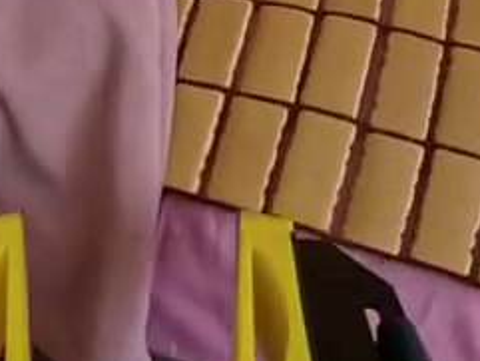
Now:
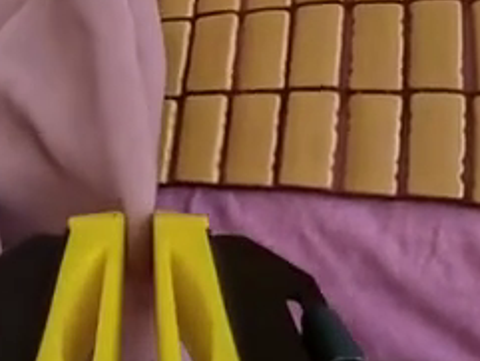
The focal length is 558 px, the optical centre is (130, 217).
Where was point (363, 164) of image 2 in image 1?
[368, 213]
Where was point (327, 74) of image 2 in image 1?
[346, 101]
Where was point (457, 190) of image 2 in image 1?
[463, 264]
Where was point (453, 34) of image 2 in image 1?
out of view
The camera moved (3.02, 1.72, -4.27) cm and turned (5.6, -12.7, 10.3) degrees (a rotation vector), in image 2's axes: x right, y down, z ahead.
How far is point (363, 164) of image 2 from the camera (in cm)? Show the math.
Same point in image 1: (368, 213)
Lens distortion: too large to triangulate
Depth ≈ 20.1 cm
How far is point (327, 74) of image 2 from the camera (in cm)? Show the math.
Same point in image 1: (346, 101)
Lens distortion: too large to triangulate
Depth ≈ 21.5 cm
